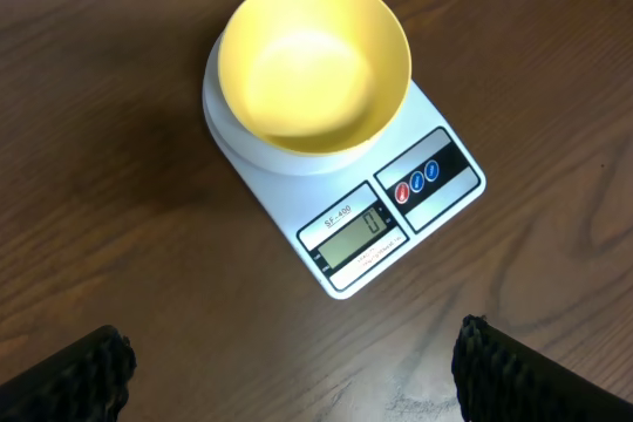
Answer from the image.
What is the distance between the camera and the pale yellow bowl at pixel (315,54) in mm? Answer in a sentence.
From where the picture was taken, the pale yellow bowl at pixel (315,54) is about 280 mm away.
how far should the hand go to the side and up or down to be in front of the pale yellow bowl at pixel (315,54)
In mm, please. Answer in a sentence.
You point straight at the pale yellow bowl at pixel (315,54) after moving 17 mm to the right and 53 mm up.
Tell me the along-axis distance from the gripper's tips to the white scale at pixel (356,211). In mm, please. Answer in a sentence.
Counting only the direction the gripper points, the white scale at pixel (356,211) is ahead of the jaw tips by 184 mm.
